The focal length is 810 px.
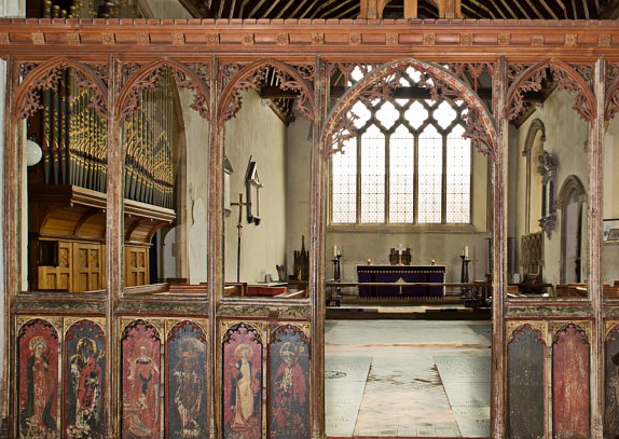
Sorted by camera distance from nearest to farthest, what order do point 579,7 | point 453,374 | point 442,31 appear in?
1. point 442,31
2. point 453,374
3. point 579,7

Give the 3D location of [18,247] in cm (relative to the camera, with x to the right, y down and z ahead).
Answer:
(-187, 17, 547)

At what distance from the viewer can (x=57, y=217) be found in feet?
24.3

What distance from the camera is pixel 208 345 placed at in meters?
5.29

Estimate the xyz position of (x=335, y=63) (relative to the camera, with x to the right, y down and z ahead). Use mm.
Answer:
(171, -1010, 5207)

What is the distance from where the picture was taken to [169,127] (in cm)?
1027

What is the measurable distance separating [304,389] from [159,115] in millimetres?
5260

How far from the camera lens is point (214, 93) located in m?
5.24

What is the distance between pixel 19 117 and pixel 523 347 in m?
3.54

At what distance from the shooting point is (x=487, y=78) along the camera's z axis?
1959 centimetres

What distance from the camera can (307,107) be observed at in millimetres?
5271

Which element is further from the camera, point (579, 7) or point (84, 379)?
point (579, 7)

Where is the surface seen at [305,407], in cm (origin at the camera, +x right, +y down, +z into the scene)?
(-2, 118, 528)

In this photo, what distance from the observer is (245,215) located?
48.0 feet

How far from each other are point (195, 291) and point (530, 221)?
13440mm

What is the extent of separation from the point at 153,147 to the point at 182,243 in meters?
2.03

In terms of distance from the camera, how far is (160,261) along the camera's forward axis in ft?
36.6

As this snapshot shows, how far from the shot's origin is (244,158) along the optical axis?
14579 millimetres

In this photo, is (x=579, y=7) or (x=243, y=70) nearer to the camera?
(x=243, y=70)

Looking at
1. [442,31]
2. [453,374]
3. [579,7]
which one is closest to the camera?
[442,31]

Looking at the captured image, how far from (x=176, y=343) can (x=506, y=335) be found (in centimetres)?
210

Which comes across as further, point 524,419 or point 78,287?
point 78,287

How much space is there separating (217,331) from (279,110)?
557 inches
